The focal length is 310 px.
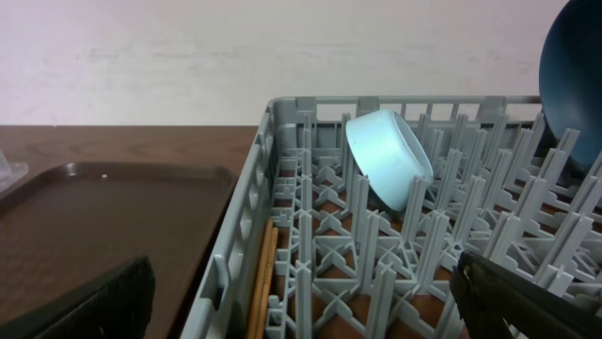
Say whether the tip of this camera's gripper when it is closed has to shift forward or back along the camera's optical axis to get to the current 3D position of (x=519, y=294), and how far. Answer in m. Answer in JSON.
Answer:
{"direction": "back", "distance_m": 0.028}

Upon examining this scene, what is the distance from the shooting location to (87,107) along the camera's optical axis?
630 mm

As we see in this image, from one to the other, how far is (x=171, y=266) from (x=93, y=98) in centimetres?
48.7

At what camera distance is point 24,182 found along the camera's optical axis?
0.429 metres

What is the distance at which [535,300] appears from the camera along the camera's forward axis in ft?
0.212

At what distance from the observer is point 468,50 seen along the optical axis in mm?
531

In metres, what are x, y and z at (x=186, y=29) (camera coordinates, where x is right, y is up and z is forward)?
(-0.199, 0.247, 0.542)

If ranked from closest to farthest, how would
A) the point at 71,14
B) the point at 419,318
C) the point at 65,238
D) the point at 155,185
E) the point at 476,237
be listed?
the point at 419,318 < the point at 476,237 < the point at 65,238 < the point at 155,185 < the point at 71,14

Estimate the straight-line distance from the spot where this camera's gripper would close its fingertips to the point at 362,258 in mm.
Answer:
179

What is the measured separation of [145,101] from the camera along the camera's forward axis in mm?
615

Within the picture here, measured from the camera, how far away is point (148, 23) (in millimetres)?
541

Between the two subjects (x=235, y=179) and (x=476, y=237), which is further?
(x=235, y=179)

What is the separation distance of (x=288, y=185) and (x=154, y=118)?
38.1cm

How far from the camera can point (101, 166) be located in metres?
0.470

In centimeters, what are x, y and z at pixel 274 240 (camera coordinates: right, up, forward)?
(-2.5, -7.5, 31.7)

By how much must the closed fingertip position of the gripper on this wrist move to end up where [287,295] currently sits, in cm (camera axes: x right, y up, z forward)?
(-0.9, -7.5, 16.9)

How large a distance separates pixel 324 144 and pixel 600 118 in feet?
1.143

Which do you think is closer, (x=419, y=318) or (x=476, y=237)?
(x=419, y=318)

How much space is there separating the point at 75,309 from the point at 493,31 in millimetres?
645

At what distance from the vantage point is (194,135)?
1.940 ft

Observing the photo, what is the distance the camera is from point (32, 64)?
592mm

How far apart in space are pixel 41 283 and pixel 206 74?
41.4 cm

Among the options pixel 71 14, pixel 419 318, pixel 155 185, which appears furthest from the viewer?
pixel 71 14

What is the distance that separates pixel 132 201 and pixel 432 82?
0.534 meters

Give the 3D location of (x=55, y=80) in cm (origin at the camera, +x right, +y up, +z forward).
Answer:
(-48.7, 17.5, 60.5)

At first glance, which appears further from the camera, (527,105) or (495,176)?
(527,105)

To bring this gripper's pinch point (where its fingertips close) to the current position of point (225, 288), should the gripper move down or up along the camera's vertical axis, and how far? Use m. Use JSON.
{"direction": "down", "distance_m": 0.042}
